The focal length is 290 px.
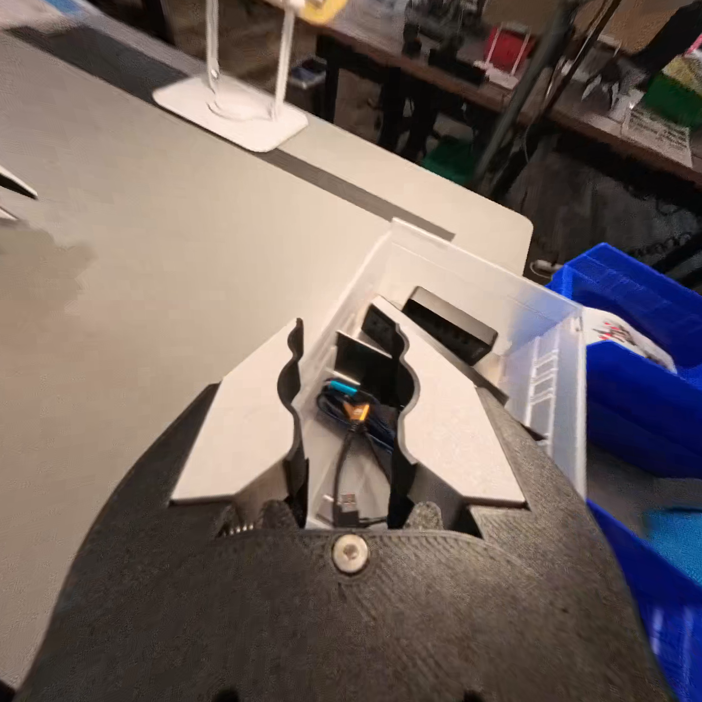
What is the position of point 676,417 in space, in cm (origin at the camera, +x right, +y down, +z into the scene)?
(39.9, 8.2, 36.1)

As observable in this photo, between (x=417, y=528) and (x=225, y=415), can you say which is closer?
(x=417, y=528)

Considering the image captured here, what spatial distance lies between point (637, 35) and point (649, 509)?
205.0 cm

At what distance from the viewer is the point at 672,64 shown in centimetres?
134.9

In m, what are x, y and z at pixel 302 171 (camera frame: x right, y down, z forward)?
(-0.079, -0.296, 0.486)

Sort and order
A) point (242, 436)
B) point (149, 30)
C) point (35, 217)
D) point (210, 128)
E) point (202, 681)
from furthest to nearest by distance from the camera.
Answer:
point (149, 30)
point (210, 128)
point (35, 217)
point (242, 436)
point (202, 681)

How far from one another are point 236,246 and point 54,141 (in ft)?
1.01

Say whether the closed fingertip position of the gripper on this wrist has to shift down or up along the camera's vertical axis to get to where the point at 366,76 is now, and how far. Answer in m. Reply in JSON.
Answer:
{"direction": "up", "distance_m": 1.334}

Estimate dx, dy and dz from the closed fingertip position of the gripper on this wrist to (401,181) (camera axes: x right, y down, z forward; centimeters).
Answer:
(9.2, -29.0, 37.2)

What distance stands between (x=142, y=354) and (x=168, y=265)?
119 millimetres

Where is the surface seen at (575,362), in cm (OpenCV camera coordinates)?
(19.8, 1.0, 26.0)

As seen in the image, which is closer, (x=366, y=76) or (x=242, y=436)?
(x=242, y=436)

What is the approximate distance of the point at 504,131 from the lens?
0.49 m

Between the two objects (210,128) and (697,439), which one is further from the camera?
(210,128)

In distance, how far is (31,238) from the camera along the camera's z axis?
1.092 ft

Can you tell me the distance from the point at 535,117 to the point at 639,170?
1.682ft

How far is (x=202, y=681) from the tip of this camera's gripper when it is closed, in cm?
13.0

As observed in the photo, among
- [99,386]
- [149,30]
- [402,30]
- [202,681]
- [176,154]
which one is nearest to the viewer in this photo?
[202,681]

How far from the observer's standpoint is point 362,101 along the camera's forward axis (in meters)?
2.56

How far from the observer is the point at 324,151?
526 mm

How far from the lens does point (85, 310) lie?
12.02 inches

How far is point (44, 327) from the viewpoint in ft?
0.95

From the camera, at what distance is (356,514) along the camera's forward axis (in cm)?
24.1

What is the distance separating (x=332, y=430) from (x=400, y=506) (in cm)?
9.0

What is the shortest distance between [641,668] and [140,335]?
1.222 ft

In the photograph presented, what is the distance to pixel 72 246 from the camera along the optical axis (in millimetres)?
337

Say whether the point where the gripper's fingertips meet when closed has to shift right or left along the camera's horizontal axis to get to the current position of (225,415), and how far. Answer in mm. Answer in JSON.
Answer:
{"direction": "left", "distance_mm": 34}
